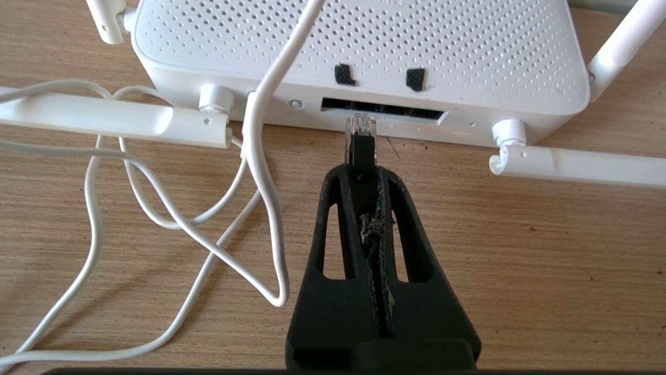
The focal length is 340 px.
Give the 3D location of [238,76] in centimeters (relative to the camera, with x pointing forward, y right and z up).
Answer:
(14.5, -4.0, 4.7)

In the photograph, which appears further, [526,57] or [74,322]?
[526,57]

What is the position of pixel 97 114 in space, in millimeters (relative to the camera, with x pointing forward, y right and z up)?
(139, -96, 30)

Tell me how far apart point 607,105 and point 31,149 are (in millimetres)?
312

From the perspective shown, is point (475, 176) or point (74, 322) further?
point (475, 176)

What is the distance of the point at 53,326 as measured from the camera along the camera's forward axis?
13.5 centimetres

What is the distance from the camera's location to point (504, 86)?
6.25 inches

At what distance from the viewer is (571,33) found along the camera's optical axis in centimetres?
17.7

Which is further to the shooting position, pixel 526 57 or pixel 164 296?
pixel 526 57

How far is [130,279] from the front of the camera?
0.14 metres

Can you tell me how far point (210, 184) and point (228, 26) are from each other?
72 mm

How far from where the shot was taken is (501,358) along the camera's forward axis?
0.480 ft

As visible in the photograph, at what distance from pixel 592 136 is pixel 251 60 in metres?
0.20

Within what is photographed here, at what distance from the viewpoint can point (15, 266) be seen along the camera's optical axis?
0.465 ft

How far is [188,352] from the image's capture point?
5.38 inches

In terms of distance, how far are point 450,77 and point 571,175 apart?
7.3 centimetres

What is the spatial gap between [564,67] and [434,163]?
7.6 centimetres

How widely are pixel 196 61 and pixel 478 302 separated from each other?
163mm

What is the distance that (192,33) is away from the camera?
0.15 metres

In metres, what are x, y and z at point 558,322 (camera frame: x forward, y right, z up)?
(0.157, 0.104, -0.062)

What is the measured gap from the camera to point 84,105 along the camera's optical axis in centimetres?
13.9
